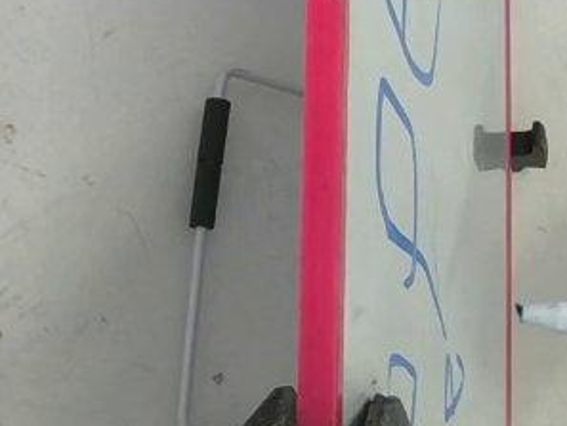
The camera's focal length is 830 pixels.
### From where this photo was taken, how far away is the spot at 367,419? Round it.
approximately 13 cm

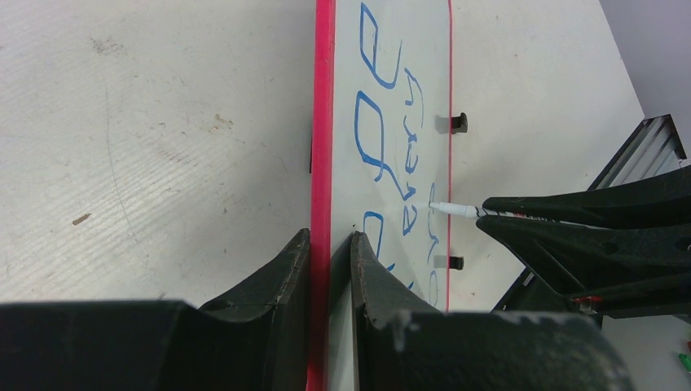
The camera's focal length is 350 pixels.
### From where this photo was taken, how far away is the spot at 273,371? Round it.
approximately 6 cm

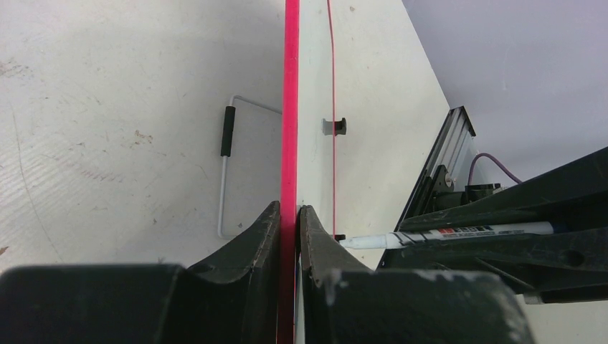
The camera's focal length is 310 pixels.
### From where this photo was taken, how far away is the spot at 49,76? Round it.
approximately 23 cm

